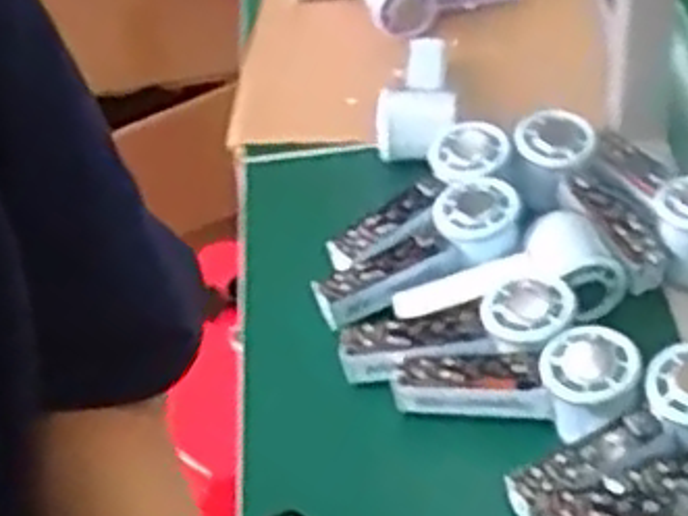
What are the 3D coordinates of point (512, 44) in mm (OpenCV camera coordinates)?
(150, -190, 1027)

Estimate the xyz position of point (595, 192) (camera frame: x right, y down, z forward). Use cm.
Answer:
(17.4, -4.5, 79.4)

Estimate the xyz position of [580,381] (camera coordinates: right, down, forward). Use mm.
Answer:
(138, 72, 672)

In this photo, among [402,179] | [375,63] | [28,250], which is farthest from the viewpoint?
[375,63]

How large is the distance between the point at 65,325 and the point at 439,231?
48.7cm

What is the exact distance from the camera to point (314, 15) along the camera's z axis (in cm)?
106.5

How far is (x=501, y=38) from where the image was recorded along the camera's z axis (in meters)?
1.02

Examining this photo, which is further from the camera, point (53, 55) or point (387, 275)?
point (387, 275)

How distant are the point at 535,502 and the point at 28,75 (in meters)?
0.43

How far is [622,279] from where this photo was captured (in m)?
0.76

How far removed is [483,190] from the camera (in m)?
0.79

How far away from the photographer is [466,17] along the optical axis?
1031mm

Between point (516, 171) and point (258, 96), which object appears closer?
point (516, 171)

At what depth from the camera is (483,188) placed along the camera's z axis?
795 mm

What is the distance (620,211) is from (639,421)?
178mm

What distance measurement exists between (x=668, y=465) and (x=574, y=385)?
2.72 inches

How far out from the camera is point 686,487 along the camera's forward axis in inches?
25.14

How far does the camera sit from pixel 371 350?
742 millimetres

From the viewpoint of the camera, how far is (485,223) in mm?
778

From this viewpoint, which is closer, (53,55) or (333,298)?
(53,55)

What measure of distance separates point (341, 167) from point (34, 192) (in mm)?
654

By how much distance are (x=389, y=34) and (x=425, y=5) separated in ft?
0.13

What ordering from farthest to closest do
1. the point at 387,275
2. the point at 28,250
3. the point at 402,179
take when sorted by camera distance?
the point at 402,179 → the point at 387,275 → the point at 28,250
